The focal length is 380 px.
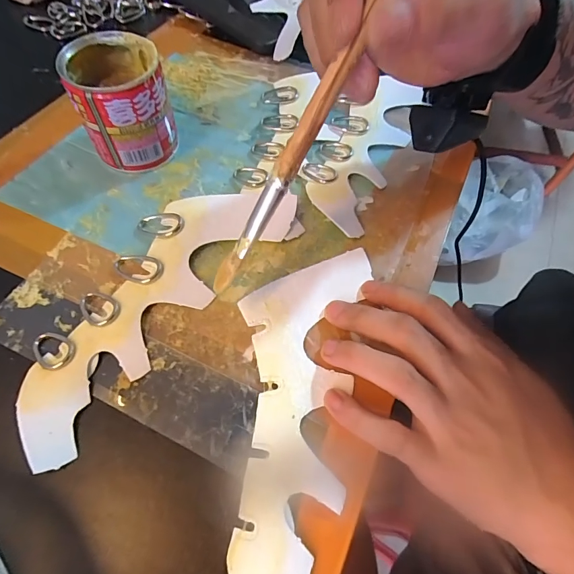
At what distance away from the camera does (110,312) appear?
0.230m

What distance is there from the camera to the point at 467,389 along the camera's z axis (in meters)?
0.197

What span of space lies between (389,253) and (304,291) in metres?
0.071

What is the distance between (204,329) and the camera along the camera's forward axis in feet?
0.766

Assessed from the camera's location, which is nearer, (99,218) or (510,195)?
(99,218)

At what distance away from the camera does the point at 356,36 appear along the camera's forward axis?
15.6 cm

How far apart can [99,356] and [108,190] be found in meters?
0.131

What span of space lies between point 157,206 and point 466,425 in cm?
24.5

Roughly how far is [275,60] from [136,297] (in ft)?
0.918

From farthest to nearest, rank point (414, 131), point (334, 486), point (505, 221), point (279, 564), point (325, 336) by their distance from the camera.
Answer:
point (505, 221) → point (414, 131) → point (325, 336) → point (334, 486) → point (279, 564)

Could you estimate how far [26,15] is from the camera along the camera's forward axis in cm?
38.9

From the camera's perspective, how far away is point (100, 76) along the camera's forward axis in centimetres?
28.3

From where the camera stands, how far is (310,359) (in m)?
0.226

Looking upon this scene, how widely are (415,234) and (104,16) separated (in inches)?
15.76

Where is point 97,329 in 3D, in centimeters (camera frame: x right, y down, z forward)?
(-11.3, 2.5, 22.4)

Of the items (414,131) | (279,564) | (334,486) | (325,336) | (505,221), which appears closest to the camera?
(279,564)

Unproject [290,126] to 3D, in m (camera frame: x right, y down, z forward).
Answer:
(0.003, -0.137, 0.320)

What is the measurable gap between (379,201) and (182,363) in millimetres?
190

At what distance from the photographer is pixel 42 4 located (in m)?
0.410

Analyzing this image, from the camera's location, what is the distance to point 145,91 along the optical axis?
24.8cm

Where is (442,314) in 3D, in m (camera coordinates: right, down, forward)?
(0.089, 0.016, 0.215)

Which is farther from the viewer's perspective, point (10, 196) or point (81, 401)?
point (10, 196)

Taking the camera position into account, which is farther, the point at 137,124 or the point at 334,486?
the point at 137,124
